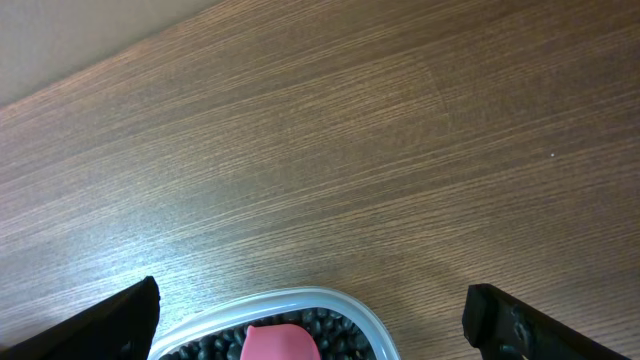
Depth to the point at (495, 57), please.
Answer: 25.3 cm
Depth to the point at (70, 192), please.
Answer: 32.8 cm
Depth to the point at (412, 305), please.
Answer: 22.9 cm
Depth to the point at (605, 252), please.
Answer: 20.8 cm
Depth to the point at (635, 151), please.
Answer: 21.7 cm
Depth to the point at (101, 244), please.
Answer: 30.5 cm
